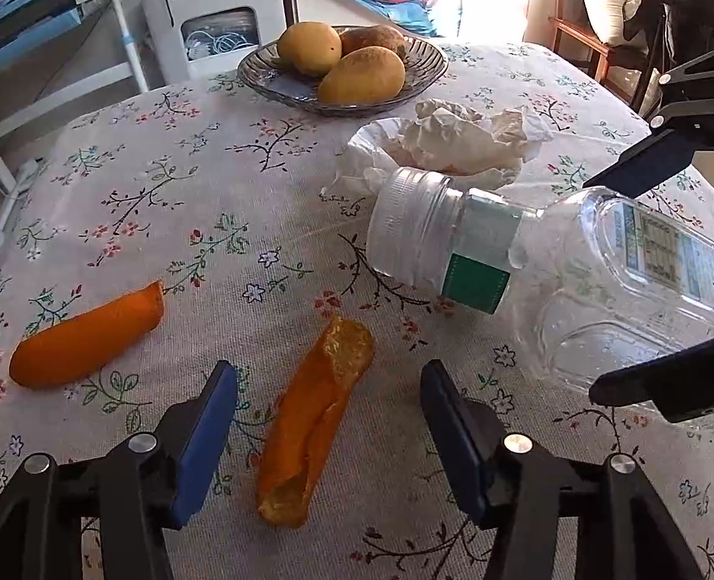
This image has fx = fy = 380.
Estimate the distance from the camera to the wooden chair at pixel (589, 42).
0.849 metres
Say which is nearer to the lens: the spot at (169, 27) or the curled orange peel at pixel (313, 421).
the curled orange peel at pixel (313, 421)
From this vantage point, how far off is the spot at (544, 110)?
0.236 metres
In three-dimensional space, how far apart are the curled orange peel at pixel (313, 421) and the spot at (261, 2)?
1.020 metres
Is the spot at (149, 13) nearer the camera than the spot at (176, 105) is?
no
